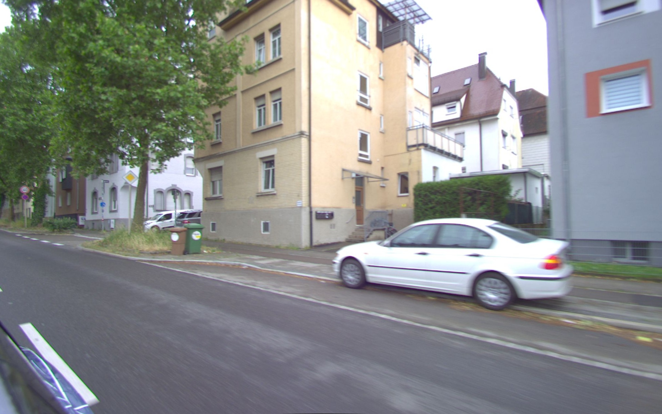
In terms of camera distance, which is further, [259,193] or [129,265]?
[259,193]

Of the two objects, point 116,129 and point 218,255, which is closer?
point 218,255

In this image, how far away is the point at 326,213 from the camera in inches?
654

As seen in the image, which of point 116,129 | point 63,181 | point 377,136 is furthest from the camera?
point 63,181

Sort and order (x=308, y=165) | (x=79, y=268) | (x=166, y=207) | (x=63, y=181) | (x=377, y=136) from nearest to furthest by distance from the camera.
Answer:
(x=79, y=268) → (x=308, y=165) → (x=377, y=136) → (x=166, y=207) → (x=63, y=181)

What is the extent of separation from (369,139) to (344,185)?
3.79 metres

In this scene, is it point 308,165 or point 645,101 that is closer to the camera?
point 645,101

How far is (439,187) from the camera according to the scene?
55.4 ft

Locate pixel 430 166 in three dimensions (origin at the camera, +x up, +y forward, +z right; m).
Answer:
(2.26, 20.16, 6.13)

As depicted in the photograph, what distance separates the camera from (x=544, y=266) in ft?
16.2

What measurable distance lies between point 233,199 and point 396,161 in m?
9.74

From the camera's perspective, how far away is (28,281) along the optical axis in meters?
7.60

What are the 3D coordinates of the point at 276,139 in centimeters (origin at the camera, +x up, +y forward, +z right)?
(320, 1695, -246)

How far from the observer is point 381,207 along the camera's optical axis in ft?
68.3

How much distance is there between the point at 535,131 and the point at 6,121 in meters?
46.8

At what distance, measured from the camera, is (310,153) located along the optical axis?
1601 centimetres

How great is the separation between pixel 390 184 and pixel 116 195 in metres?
26.3

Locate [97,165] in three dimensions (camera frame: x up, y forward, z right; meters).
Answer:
(2.33, 20.29, -13.49)

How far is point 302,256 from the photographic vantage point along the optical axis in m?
13.3

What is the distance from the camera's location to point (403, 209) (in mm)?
20219

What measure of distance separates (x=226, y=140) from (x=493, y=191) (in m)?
14.4

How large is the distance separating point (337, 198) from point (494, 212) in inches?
287

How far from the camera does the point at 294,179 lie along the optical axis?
633 inches
